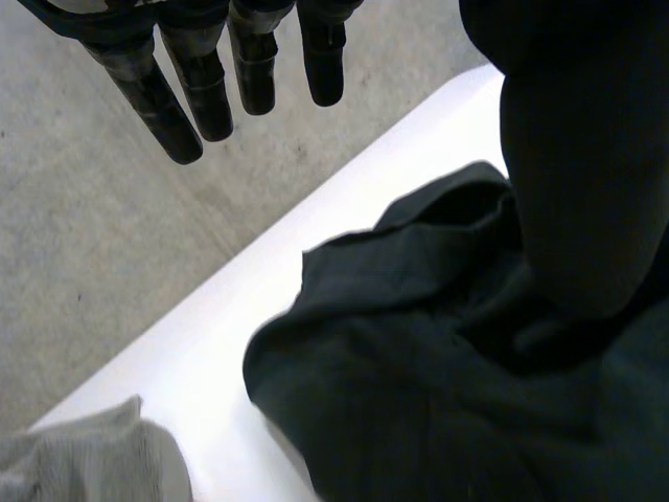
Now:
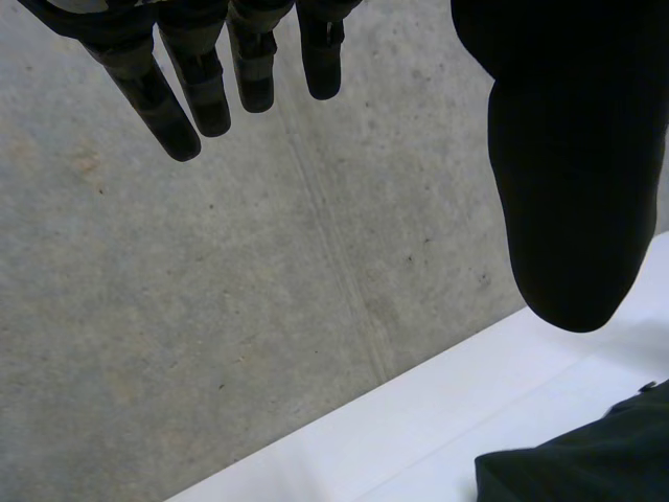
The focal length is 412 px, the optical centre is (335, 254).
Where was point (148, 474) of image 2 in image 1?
[36, 386]
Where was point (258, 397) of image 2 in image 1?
[119, 298]
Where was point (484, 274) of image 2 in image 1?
[299, 146]
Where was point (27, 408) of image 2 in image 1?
out of view
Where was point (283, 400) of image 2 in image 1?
[144, 294]
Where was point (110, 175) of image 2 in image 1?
out of view
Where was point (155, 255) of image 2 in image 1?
out of view
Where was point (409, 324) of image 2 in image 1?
[241, 204]
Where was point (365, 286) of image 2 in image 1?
[189, 179]
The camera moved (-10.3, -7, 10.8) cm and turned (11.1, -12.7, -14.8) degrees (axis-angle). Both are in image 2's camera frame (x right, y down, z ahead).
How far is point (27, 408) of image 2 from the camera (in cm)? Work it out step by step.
In image 1: out of view, so can't triangulate
Depth ≈ 45.4 cm
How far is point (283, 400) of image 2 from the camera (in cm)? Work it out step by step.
In image 1: (144, 294)
Lens distortion: small
Corrected for the turn = (144, 294) rotated by (-11.1, 12.7, 14.8) degrees = (229, 333)
Parallax in y = 333 - 400 = -67 px
Pixels from centre = 333 - 254 = 79 px
Depth = (focal length · move down - pixels from centre · move ahead) / parallax = (412 · (-7) - 79 · 10.8) / (-67) = (-2884 - 853.2) / (-67) = -3737.2 / (-67) = 55.8 cm
